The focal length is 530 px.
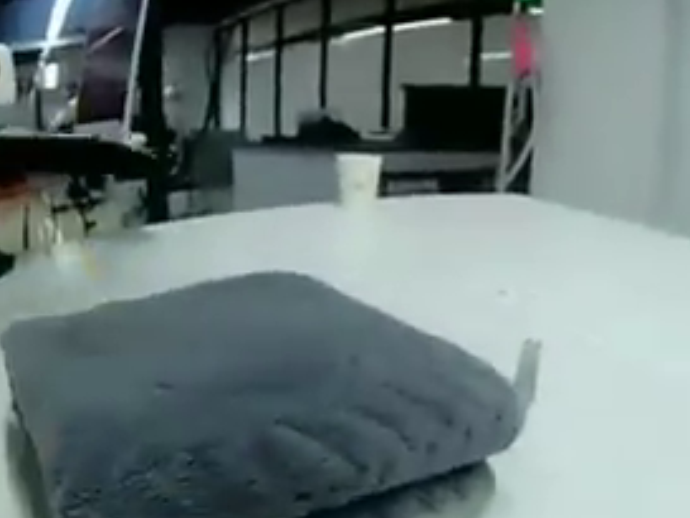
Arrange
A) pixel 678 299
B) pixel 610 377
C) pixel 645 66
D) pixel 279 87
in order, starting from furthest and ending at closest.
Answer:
pixel 279 87, pixel 645 66, pixel 678 299, pixel 610 377

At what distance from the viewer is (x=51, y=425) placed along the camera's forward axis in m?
0.14

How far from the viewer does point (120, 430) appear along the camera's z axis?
140 mm

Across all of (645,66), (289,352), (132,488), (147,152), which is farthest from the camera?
(645,66)

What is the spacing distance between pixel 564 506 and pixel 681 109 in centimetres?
262.4

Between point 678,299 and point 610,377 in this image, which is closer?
point 610,377

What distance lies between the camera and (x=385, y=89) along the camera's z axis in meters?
4.50

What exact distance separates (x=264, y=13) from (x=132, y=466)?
21.205 ft

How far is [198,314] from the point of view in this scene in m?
0.24

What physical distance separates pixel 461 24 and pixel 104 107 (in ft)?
12.10

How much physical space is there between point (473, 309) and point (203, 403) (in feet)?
0.99

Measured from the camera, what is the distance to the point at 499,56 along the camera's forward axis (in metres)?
3.54

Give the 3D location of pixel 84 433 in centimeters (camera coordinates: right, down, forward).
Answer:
(-7.6, 4.7, 13.7)

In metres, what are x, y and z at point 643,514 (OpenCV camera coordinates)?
(0.127, 0.103, 0.182)

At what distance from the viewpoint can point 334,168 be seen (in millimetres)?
2372

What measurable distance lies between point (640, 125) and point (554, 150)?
0.49 meters

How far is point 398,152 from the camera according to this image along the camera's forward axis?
8.191 ft

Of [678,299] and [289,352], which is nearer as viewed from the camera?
[289,352]

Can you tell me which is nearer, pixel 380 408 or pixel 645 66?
pixel 380 408

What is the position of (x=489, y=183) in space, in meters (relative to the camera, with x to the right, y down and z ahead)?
(0.769, -0.427, 2.820)

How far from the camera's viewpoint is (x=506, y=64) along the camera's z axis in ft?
11.46

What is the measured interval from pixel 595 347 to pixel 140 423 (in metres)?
0.32

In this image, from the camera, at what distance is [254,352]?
0.20 m
